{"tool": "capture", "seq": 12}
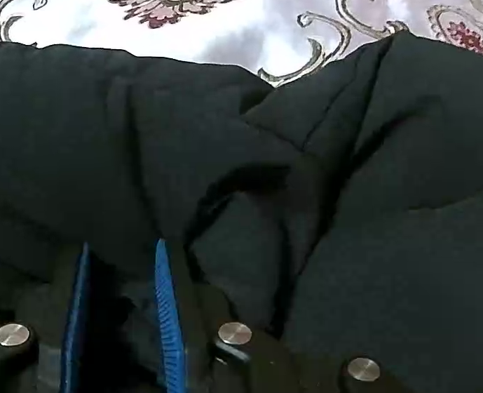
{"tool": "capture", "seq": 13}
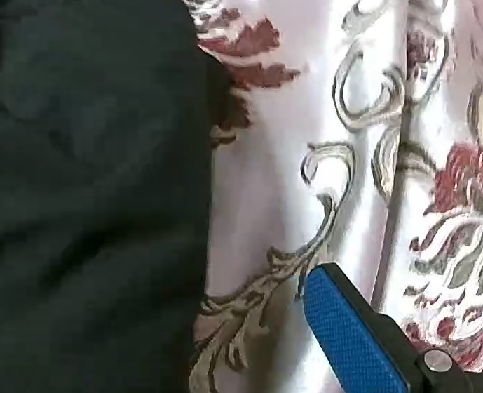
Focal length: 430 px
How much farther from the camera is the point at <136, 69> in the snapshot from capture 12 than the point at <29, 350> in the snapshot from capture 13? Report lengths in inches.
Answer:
1.1 inches
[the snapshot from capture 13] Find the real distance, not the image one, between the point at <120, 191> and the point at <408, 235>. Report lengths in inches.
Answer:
4.4 inches
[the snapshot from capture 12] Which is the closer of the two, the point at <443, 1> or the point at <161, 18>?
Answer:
the point at <161, 18>
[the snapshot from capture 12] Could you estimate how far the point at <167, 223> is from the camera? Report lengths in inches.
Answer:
4.2 inches
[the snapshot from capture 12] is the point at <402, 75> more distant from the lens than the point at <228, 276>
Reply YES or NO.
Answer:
YES
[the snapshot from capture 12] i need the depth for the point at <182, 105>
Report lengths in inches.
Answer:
4.6 inches
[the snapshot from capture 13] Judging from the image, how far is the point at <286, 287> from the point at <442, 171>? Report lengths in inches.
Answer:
3.2 inches
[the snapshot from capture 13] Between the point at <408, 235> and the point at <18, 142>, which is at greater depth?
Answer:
the point at <408, 235>
